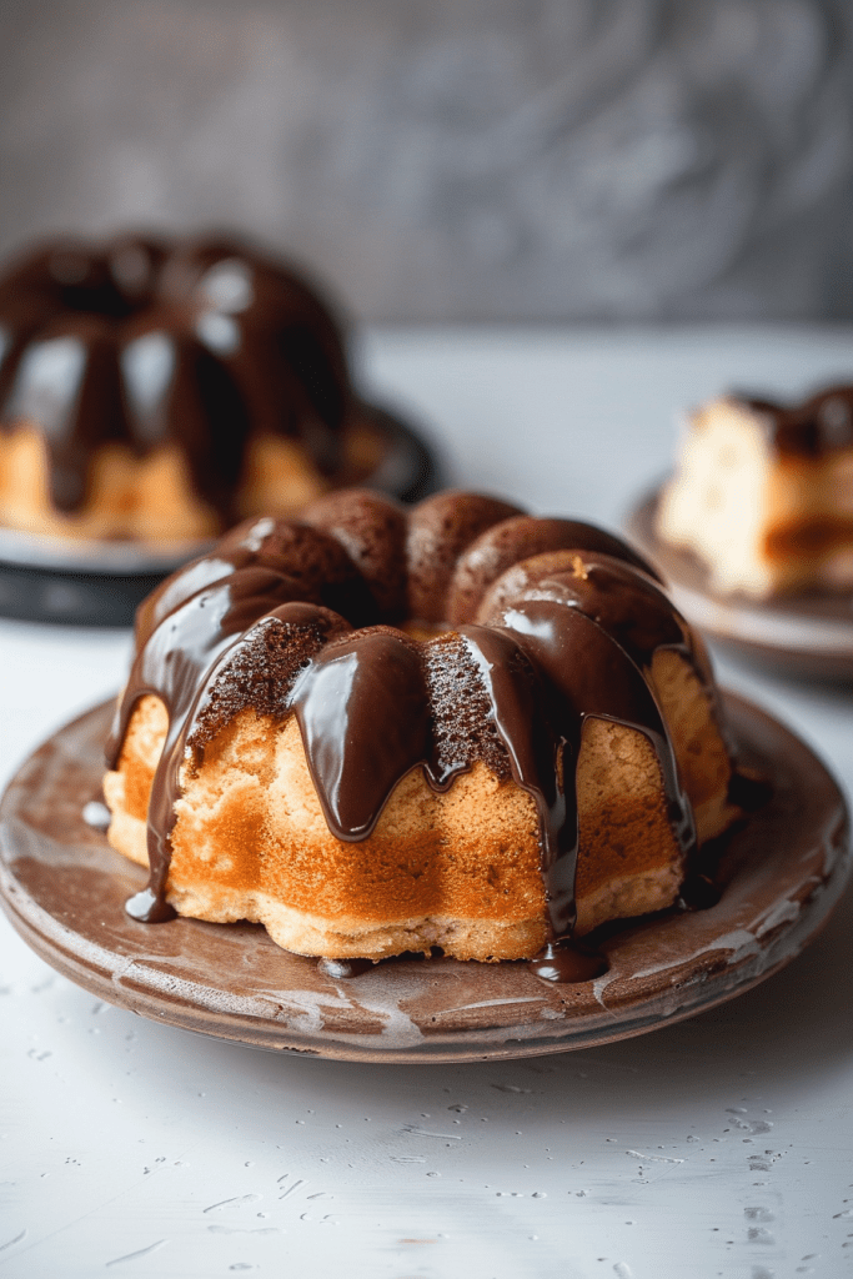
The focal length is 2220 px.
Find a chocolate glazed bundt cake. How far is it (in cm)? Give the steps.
Position in the image: (416, 731)
Edge pixels: (114, 736), (723, 731)
Size in pixels = sqrt((723 - 114)^2 + (736 - 731)^2) = 609 px
Actual size ≈ 19.5 cm
Depth = focal length * actual size / size in pixels = 2220 * 19.5 / 609 = 71.1 cm
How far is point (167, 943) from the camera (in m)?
0.694
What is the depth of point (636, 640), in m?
0.731
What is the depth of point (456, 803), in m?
0.696
